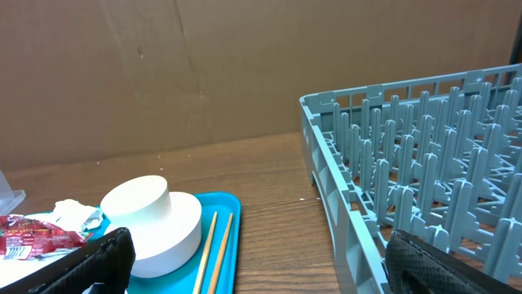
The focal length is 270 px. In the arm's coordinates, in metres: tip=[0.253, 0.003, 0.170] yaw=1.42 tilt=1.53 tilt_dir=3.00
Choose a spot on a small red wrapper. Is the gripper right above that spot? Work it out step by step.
Small red wrapper: at (33, 238)
Where the gripper would land: below the picture
Offset right in the picture ~ -0.335 m
Offset up in the picture ~ 0.190 m
Picture right, in the arm's axes = (cos(yaw), sin(yaw)) = (cos(1.42), sin(1.42)) = (0.150, 0.989)
Picture up, in the arm's axes = (-sin(yaw), cos(yaw)) = (-0.989, 0.150)
Move = offset right * picture right + offset up * picture up = -0.335 * (0.150, 0.989) + 0.190 * (-0.989, 0.150) = (-0.238, -0.303) m
New position = tip + move = (0.253, 0.003) + (-0.238, -0.303) = (0.015, -0.300) m
Distance to move = sqrt((-0.238)**2 + (-0.303)**2) = 0.385 m
Lined up (within 0.02 m)? 0.385 >= 0.02, so no
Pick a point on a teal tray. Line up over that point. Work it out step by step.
Teal tray: at (222, 202)
Where the gripper would land: below the picture
Offset right in the picture ~ -0.088 m
Offset up in the picture ~ 0.258 m
Picture right, in the arm's axes = (cos(yaw), sin(yaw)) = (cos(1.42), sin(1.42)) = (0.150, 0.989)
Picture up, in the arm's axes = (-sin(yaw), cos(yaw)) = (-0.989, 0.150)
Move = offset right * picture right + offset up * picture up = -0.088 * (0.150, 0.989) + 0.258 * (-0.989, 0.150) = (-0.268, -0.048) m
New position = tip + move = (0.253, 0.003) + (-0.268, -0.048) = (-0.015, -0.045) m
Distance to move = sqrt((-0.268)**2 + (-0.048)**2) = 0.272 m
Lined up before the move (within 0.02 m)? 0.272 >= 0.02, so no
